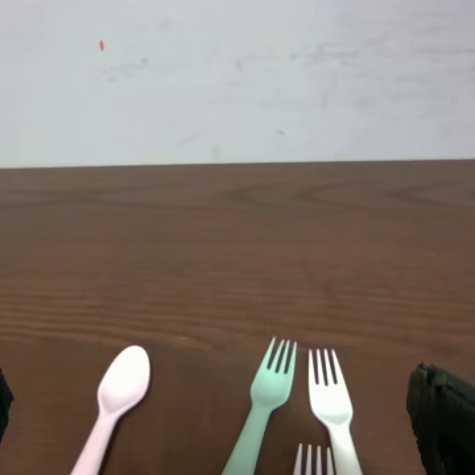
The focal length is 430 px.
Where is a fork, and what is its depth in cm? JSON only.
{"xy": [330, 403], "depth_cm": 27.4}
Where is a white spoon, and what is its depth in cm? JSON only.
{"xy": [123, 388], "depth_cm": 29.1}
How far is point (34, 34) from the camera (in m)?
0.541
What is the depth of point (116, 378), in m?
0.299
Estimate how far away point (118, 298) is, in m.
0.380
